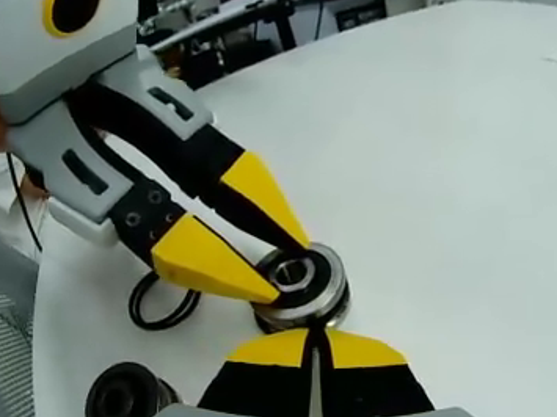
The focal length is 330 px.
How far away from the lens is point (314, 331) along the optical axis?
0.386ft

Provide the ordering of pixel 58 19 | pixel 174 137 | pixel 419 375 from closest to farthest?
1. pixel 58 19
2. pixel 419 375
3. pixel 174 137

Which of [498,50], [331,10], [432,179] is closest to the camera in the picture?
[432,179]

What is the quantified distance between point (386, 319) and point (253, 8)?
23.13 inches

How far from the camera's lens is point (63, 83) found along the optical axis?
101mm

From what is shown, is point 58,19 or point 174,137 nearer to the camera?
point 58,19

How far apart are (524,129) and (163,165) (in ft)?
0.777

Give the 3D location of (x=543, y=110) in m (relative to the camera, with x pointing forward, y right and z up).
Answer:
(0.196, 0.214, 0.073)

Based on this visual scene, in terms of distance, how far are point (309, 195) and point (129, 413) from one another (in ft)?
0.520

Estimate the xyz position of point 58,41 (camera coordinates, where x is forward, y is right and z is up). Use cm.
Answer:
(7.9, -7.2, 4.9)

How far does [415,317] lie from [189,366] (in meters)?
0.099

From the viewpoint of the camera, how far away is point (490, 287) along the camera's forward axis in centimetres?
11.6

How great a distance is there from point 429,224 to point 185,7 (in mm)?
4152

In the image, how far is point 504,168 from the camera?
0.544 ft

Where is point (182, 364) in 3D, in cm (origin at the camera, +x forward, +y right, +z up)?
(13.6, -4.5, -7.2)

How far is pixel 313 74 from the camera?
1.361ft

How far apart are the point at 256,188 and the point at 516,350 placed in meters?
0.121

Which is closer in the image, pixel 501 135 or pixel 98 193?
pixel 98 193

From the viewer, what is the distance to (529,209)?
0.449ft

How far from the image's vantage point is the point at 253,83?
1.494ft

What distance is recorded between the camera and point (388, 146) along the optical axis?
0.223m

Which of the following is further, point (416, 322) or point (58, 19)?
point (416, 322)

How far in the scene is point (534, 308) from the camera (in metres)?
0.100
